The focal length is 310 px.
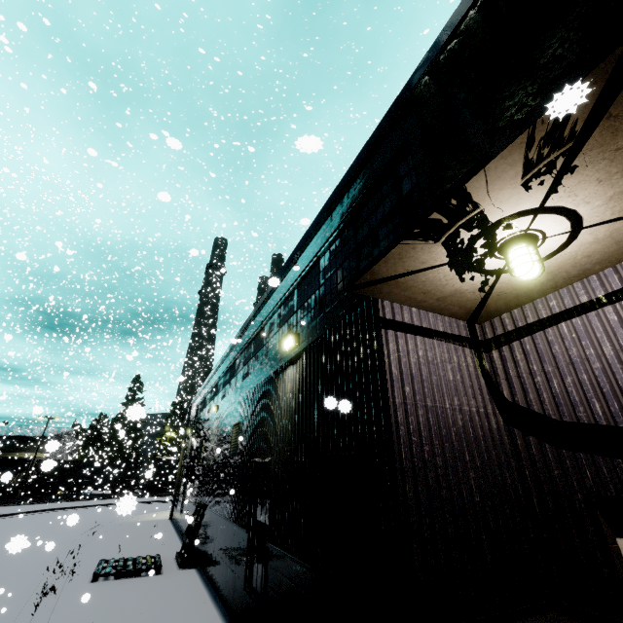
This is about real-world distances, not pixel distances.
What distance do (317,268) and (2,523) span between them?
101 ft

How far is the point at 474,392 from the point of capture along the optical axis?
14.3 feet

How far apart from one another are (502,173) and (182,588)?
12.3 metres

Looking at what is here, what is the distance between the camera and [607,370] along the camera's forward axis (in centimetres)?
348

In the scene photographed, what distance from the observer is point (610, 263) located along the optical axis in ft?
11.7

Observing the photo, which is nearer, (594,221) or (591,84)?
(591,84)

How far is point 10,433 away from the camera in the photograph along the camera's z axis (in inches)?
1682

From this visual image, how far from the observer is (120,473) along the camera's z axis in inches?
1748

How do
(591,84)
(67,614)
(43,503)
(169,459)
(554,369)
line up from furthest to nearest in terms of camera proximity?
(169,459) > (43,503) > (67,614) > (554,369) > (591,84)

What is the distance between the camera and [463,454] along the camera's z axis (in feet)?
12.6

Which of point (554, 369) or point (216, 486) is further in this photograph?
point (216, 486)

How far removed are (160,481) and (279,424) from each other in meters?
46.5

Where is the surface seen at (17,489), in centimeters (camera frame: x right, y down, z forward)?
(-3430, 2069, 3628)

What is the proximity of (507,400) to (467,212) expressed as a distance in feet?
9.77

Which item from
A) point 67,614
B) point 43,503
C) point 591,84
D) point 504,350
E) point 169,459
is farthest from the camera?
point 169,459

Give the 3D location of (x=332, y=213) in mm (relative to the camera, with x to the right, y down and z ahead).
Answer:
(431, -2017, 6422)

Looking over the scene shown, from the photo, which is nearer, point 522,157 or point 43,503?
point 522,157

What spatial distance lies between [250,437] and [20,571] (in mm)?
11128

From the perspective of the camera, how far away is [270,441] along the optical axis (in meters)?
7.07

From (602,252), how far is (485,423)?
245 centimetres

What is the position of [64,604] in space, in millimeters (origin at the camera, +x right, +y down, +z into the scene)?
(-6245, 7402, 7883)

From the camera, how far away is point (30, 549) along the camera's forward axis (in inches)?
575

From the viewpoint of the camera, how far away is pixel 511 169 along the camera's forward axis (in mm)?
2473
